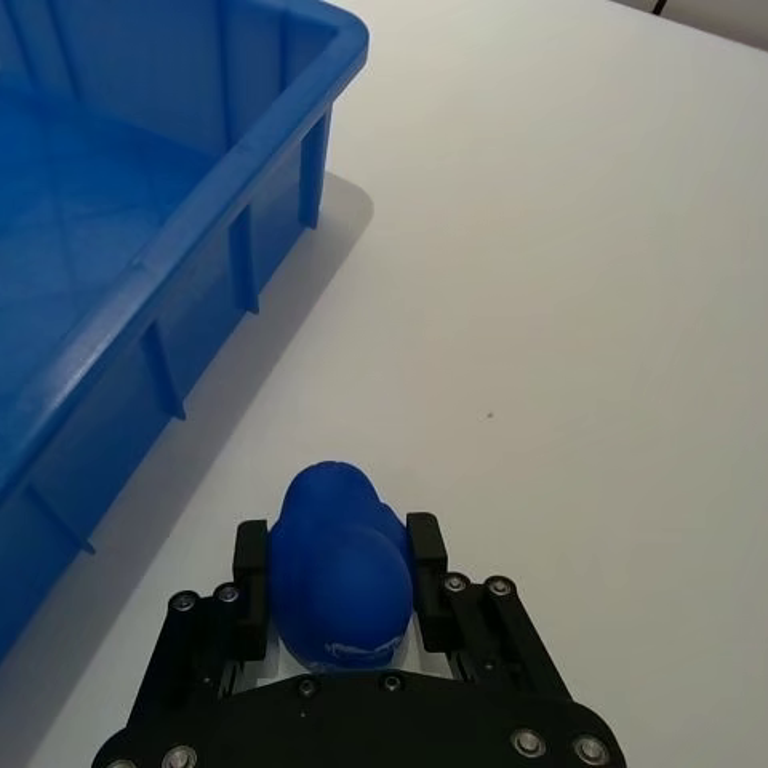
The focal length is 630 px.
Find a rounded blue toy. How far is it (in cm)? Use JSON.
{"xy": [343, 567], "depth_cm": 14.8}
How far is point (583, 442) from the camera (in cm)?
21.0
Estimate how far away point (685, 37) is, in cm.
34.8
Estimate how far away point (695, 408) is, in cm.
22.0
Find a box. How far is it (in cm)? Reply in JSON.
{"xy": [116, 336], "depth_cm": 13.4}
